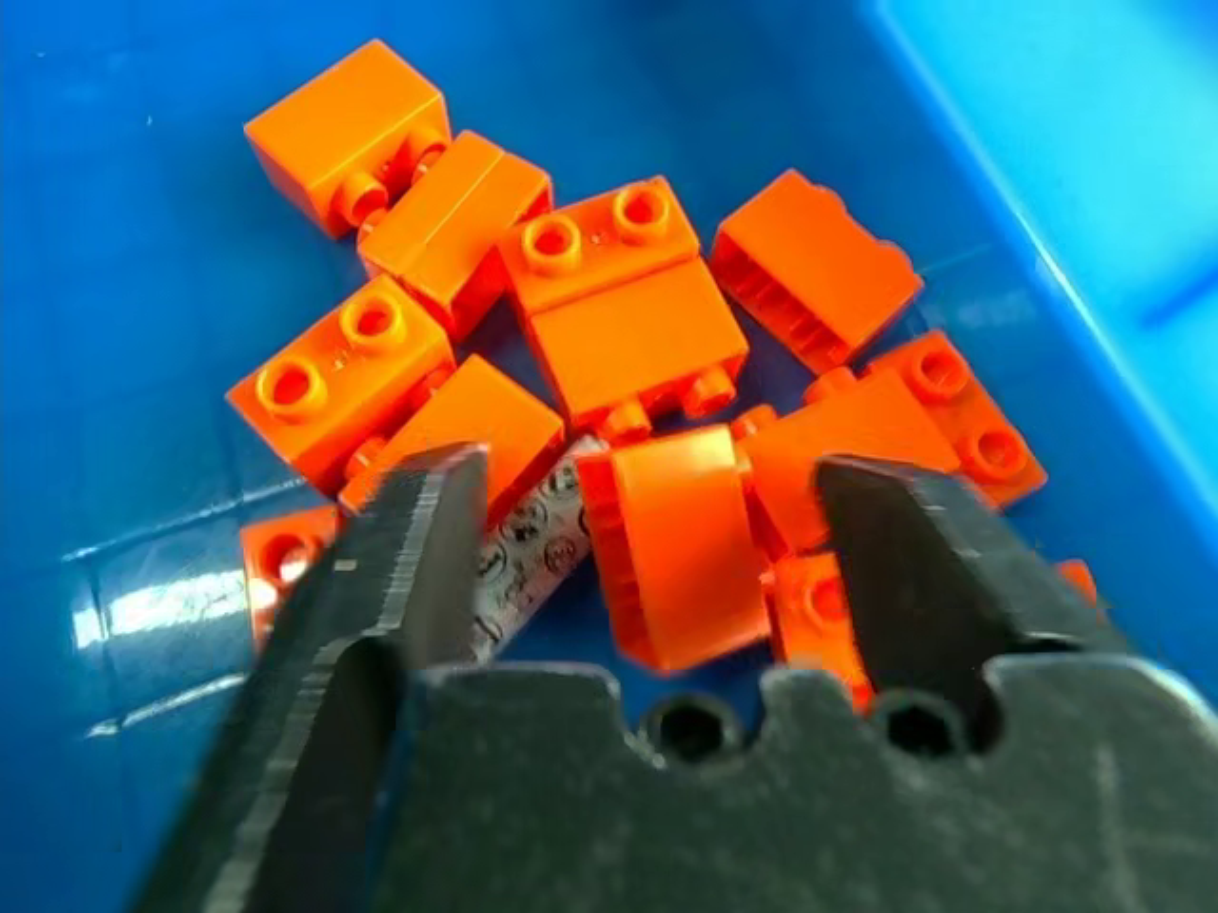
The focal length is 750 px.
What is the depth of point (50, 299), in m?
0.132
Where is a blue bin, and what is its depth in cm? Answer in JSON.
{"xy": [1030, 143], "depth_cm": 12.7}
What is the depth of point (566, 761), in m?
0.053
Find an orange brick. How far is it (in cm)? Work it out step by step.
Position in the image: (356, 371)
Edge pixels: (274, 448), (418, 305)
Apparent size = sqrt((418 - 274)^2 + (448 - 305)^2) = 203 px
Physical size: about 3.0 cm
Depth = focal length * physical size / apparent size = 750 * 3.0 / 203 = 11.1 cm
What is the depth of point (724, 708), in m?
0.060
